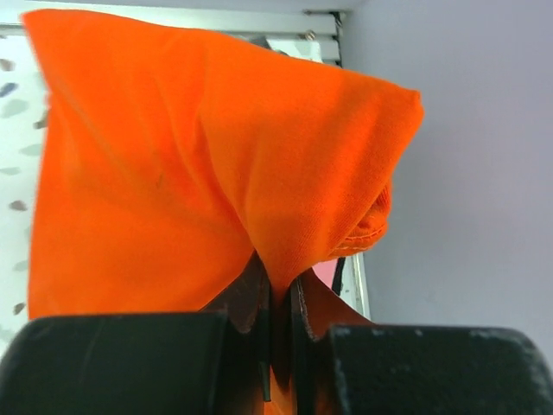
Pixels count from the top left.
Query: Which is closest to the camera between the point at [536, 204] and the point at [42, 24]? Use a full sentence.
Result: Between the point at [536, 204] and the point at [42, 24], the lens is nearest to the point at [42, 24].
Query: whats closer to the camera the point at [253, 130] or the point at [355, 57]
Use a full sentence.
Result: Between the point at [253, 130] and the point at [355, 57], the one closer to the camera is the point at [253, 130].
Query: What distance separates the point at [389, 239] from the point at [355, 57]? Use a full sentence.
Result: Going straight from the point at [389, 239] to the point at [355, 57] covers 222 mm.
